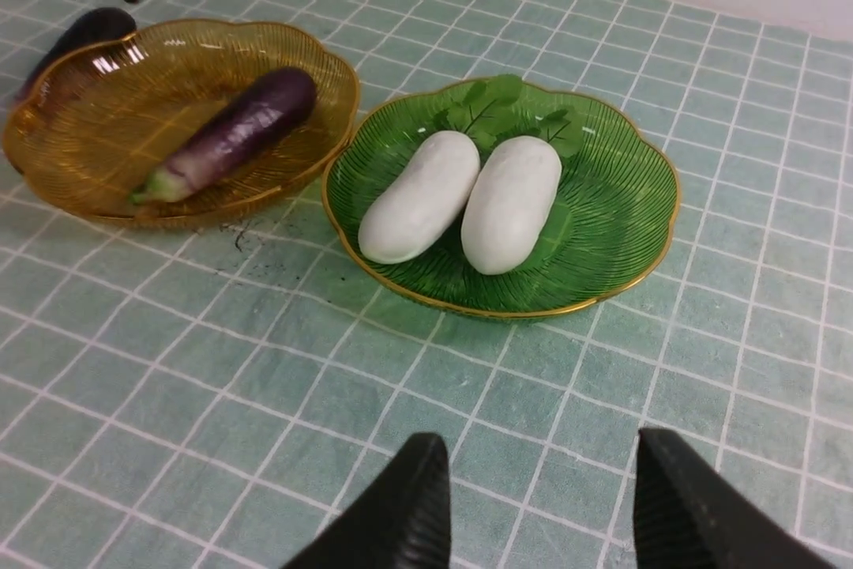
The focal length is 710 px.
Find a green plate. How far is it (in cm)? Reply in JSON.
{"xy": [609, 227], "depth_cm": 54.3}
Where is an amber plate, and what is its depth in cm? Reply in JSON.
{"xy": [128, 96], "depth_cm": 59.2}
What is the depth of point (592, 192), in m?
0.57
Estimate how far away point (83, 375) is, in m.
0.44
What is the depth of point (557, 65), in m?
0.69
